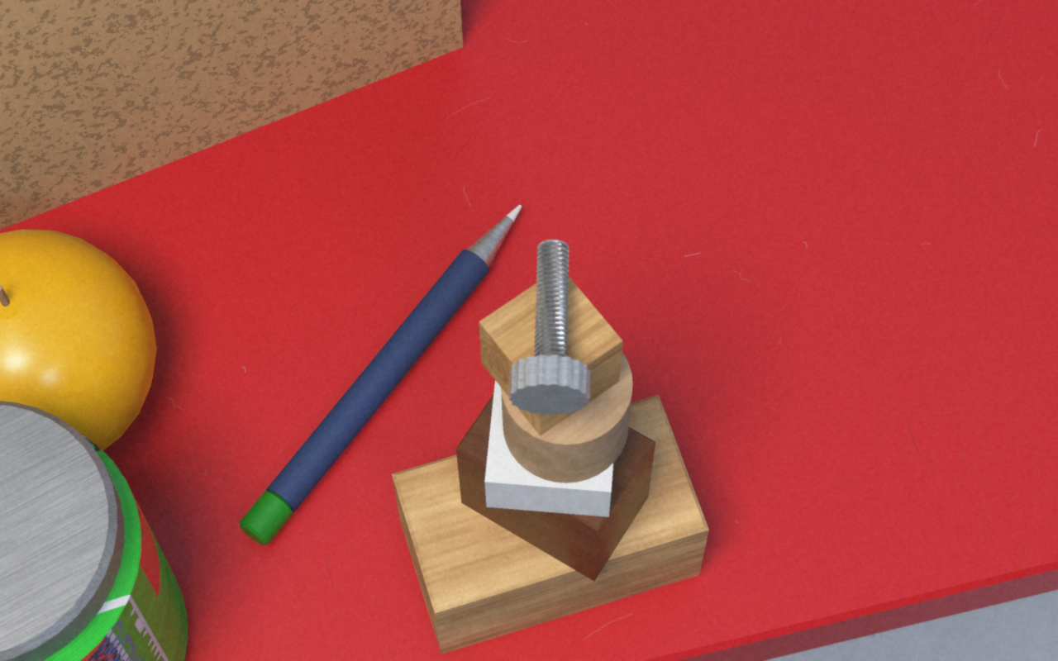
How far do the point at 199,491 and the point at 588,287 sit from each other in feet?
0.477

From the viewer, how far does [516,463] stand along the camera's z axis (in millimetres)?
565

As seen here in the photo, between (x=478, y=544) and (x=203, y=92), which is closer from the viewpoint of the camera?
(x=478, y=544)

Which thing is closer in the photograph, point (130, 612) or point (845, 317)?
point (130, 612)

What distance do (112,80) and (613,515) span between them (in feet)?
0.725

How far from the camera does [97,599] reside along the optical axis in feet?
1.829

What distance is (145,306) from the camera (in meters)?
0.662

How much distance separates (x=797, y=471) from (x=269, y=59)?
0.724 ft

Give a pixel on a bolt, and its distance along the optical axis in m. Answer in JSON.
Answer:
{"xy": [550, 363], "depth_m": 0.499}

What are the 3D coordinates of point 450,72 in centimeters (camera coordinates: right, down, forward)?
(-2.8, -9.1, 74.6)

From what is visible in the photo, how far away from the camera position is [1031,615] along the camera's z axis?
64.35 inches

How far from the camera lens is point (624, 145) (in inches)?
28.86

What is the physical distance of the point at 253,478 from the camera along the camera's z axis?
682mm

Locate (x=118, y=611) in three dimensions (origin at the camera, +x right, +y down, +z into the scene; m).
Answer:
(-0.110, 0.076, 0.570)

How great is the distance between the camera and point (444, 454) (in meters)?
0.685

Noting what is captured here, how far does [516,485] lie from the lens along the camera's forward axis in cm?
56.4

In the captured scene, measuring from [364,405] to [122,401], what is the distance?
79 millimetres
